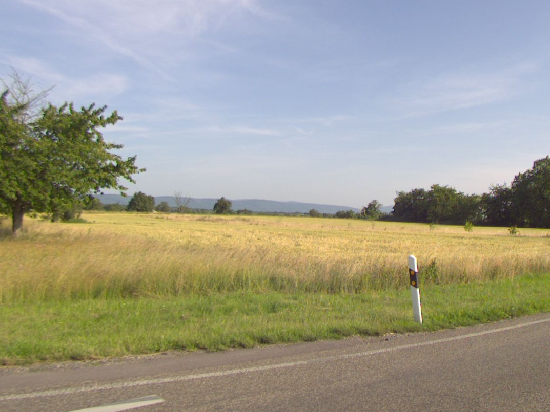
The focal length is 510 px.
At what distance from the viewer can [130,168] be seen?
26.8m

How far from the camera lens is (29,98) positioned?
2564 centimetres

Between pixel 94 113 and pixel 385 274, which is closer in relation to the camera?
pixel 385 274

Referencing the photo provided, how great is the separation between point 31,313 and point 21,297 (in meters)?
1.43

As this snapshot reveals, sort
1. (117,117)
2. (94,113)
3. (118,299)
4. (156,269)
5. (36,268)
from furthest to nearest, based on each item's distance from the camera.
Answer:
(117,117), (94,113), (36,268), (156,269), (118,299)

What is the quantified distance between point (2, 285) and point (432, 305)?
8.59 meters

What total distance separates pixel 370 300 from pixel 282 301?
1.80 meters

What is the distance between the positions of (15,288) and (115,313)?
10.3ft

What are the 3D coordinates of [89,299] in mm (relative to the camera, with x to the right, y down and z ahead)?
(-3733, 1835, 10636)

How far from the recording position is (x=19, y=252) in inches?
658

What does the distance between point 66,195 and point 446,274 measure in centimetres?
2123

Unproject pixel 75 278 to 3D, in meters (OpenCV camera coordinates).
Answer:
(-4.23, 1.50, 11.21)

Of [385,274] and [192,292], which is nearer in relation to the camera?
[192,292]

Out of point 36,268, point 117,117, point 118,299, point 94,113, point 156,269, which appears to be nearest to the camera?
point 118,299

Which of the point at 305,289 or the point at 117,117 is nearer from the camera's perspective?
the point at 305,289

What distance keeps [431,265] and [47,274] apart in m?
9.10

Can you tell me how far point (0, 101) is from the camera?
25.0m

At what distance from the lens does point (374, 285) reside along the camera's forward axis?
39.7 feet

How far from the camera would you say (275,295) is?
10.7 m

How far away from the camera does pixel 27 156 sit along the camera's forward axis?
77.2 feet

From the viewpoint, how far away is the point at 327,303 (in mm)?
9667

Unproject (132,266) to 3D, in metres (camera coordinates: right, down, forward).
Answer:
(-3.53, 1.49, 13.03)

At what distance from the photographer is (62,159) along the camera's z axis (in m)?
28.9
